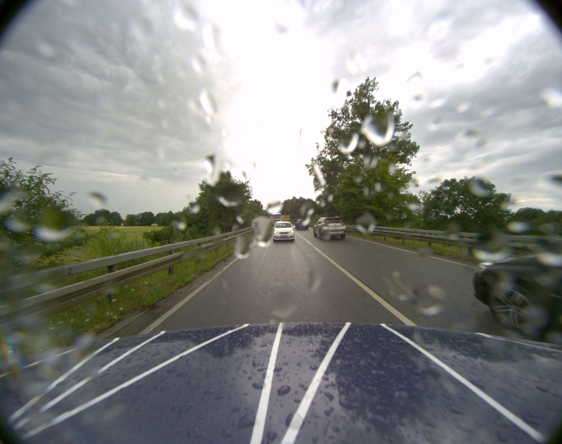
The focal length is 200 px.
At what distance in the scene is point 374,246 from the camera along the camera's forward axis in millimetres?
11291

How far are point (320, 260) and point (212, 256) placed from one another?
522 cm

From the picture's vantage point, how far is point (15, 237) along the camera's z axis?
3818 millimetres

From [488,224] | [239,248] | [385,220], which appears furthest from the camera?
[488,224]

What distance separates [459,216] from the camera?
1167 inches

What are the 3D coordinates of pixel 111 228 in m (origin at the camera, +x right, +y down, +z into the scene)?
(-5.52, 0.15, 6.38)

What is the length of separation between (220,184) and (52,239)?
22381mm

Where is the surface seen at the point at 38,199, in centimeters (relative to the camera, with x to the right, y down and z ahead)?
(-541, -55, 439)

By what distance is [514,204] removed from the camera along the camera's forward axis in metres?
28.6

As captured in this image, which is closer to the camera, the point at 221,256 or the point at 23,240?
the point at 23,240

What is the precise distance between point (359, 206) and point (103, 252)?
77.9 feet

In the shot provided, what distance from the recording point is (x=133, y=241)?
7309mm

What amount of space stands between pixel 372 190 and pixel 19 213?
24.8 meters

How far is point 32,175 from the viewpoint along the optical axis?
398cm

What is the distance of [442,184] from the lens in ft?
104

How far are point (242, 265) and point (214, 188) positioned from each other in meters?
18.5

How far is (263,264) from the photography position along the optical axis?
7.74 m

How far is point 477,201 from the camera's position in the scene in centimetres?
2805

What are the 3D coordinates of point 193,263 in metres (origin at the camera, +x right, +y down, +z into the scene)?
(-3.43, 1.50, 7.59)

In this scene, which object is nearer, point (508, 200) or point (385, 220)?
point (385, 220)

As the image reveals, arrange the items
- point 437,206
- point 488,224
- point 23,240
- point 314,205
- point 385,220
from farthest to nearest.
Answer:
point 314,205
point 437,206
point 488,224
point 385,220
point 23,240

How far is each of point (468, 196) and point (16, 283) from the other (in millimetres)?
40511

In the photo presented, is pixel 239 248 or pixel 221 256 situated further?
pixel 239 248
